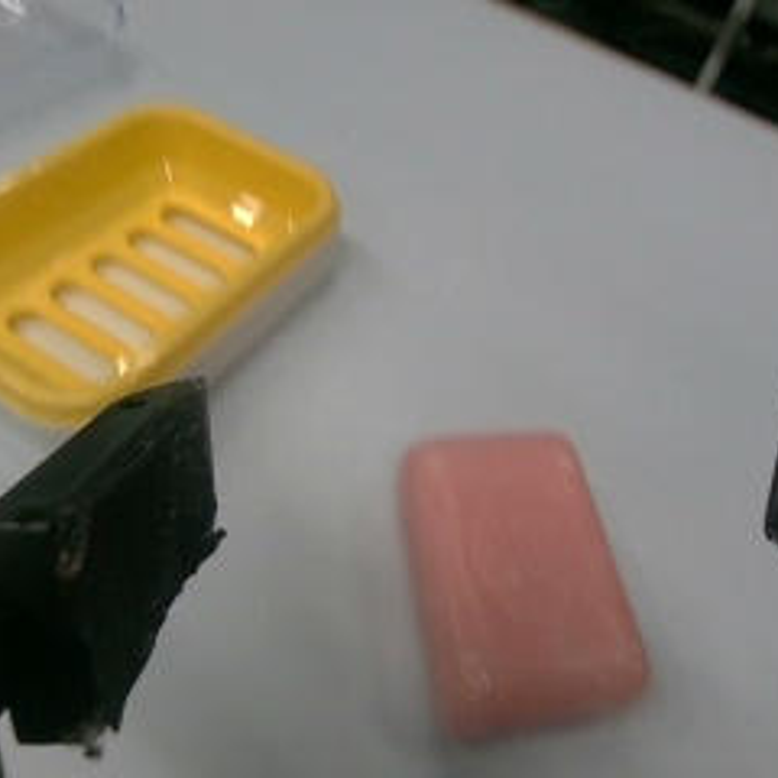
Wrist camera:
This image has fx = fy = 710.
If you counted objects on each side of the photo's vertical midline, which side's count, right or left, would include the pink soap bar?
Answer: right
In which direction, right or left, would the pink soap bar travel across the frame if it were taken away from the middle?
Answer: right
